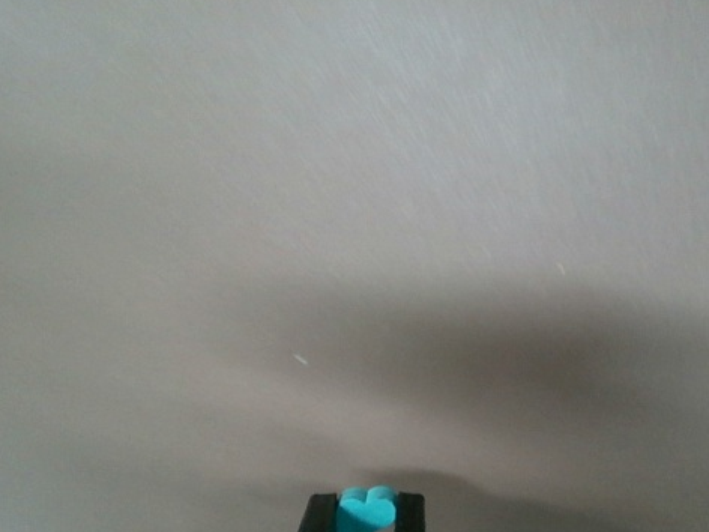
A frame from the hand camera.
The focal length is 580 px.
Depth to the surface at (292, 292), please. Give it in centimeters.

approximately 18.7 cm

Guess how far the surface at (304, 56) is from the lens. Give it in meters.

approximately 0.180 m

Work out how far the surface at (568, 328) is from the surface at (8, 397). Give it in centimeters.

approximately 19.6 cm

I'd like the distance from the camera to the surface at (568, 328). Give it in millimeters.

approximately 167 mm

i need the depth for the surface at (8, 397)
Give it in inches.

approximately 8.5 in

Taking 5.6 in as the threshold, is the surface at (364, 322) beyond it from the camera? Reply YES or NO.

YES

